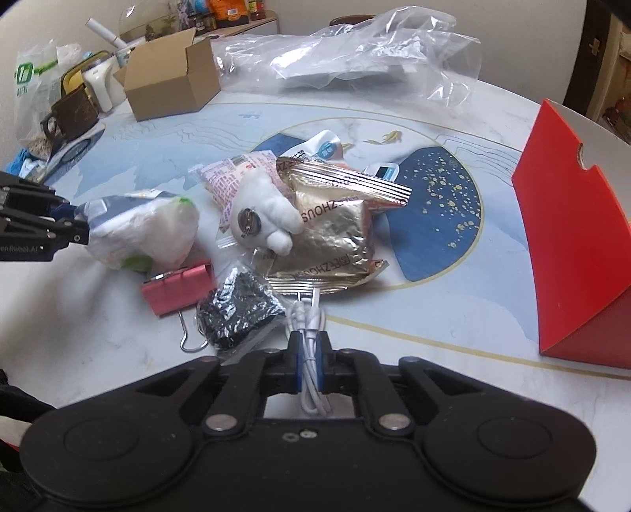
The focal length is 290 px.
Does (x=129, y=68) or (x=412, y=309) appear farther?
(x=129, y=68)

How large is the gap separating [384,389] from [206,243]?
19.2 centimetres

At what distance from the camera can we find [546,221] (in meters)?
0.18

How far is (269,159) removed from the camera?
0.22m

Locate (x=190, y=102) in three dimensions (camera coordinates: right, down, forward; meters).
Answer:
(-0.182, -0.262, 0.350)

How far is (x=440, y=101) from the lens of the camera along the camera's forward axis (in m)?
0.28

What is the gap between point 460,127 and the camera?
31.7 cm

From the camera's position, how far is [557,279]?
0.15m

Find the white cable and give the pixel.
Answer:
(310, 322)

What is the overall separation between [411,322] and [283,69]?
0.37 m

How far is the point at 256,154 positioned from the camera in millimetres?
222

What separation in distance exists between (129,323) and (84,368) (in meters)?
0.06

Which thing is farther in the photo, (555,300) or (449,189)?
(449,189)

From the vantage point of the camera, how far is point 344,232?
0.17 m

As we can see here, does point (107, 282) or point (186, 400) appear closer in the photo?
point (186, 400)

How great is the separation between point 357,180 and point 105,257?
0.18 metres

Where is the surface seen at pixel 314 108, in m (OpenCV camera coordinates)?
(0.001, -0.225, 0.341)

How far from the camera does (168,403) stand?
6.1 cm
